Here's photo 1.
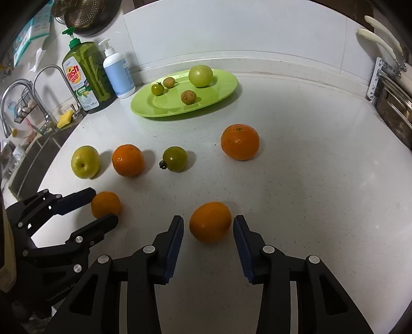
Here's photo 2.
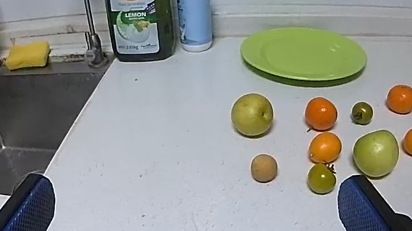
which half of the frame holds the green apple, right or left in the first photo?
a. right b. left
b
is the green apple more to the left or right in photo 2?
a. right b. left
a
